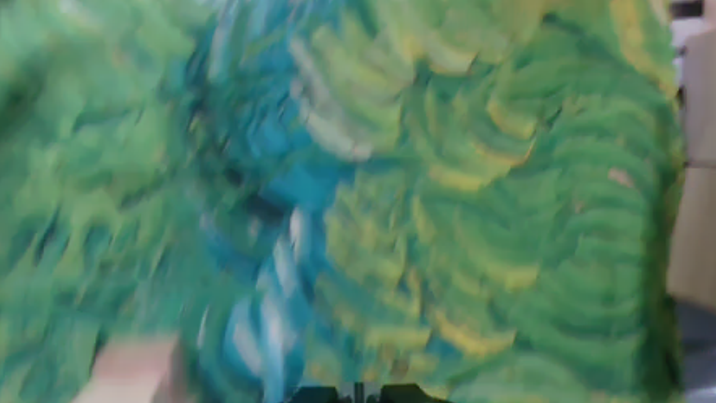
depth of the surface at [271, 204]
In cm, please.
Close to 32.7 cm.
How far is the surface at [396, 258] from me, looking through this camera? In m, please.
0.333 m or so.
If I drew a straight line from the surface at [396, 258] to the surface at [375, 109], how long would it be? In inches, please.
Close to 2.7 in.
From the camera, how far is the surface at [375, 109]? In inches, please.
About 12.8 in.
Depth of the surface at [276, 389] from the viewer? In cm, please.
I'd estimate 33.2 cm.
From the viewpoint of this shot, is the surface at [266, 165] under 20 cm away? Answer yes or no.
No.
